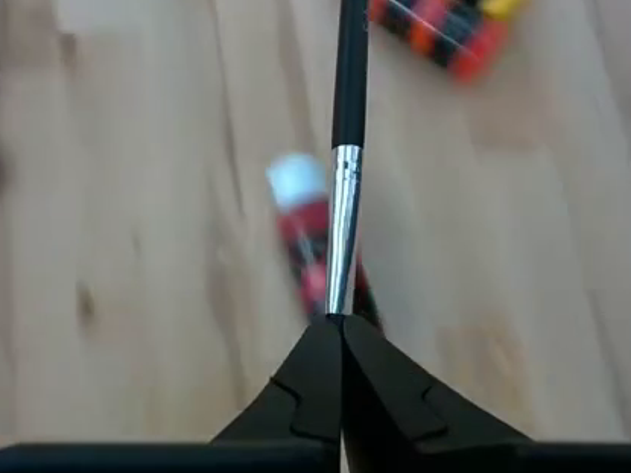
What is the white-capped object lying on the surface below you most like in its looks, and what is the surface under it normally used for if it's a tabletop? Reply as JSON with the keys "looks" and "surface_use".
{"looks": "a small red and black tube or bottle with a white cap", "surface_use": "putting things on and working at"}
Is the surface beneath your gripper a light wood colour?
Yes, it's light wood.
Depth estimate for the spot at column 216, row 98, please. Answer in cm. No need to be exact. Just the number.
27
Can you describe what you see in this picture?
My black gripper holds a thin, dark-handled tool with a silver metal section above a light wooden surface, where blurry red and black containers, one with a white cap and one with a yellow end, are lying.
Estimate the distance from the camera to the thin dark paintbrush at column 345, row 110. Answer in cm. No need to be exact. Just the number.
12
camera to the red bottle at column 312, row 239 distance pls
Answer in cm. No need to be exact. Just the number.
23
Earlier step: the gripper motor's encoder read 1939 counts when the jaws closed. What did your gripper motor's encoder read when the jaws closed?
It read 1939 counts.
